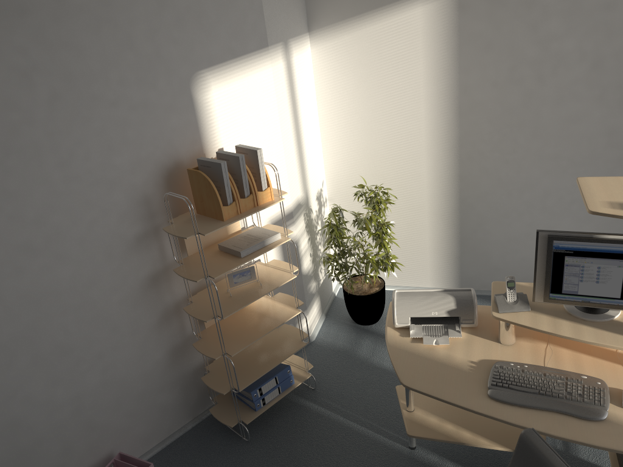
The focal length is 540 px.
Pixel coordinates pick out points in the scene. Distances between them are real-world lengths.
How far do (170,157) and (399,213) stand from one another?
2047 millimetres

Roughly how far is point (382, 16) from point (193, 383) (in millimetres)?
2763

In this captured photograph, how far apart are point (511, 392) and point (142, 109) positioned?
222cm

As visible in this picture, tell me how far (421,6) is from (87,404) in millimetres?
3213

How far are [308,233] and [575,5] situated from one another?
2.29 metres

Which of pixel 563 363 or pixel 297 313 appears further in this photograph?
pixel 297 313

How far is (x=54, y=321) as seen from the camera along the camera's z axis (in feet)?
8.74

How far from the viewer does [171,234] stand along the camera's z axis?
275 cm

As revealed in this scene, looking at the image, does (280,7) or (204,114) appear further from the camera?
(280,7)

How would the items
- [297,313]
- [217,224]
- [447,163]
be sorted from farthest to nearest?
1. [447,163]
2. [297,313]
3. [217,224]

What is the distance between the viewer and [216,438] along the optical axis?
331cm

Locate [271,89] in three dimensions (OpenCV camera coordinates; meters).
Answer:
(-0.25, -0.89, 3.33)

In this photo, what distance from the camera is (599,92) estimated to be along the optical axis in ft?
11.6

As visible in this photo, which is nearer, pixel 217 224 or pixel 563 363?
pixel 563 363

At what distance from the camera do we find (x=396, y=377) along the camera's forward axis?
3.62m

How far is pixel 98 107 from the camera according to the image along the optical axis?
2.60 m

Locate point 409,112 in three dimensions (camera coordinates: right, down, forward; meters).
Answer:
(0.72, -0.89, 3.97)

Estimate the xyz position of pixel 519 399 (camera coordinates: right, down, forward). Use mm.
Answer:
(878, 703, 2281)

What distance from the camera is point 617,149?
144 inches

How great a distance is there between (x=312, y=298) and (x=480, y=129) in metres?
1.75

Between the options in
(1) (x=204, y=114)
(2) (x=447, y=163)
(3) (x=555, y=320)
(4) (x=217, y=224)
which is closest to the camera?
(3) (x=555, y=320)

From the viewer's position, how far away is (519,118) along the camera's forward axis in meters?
3.76

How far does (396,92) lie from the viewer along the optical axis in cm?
393
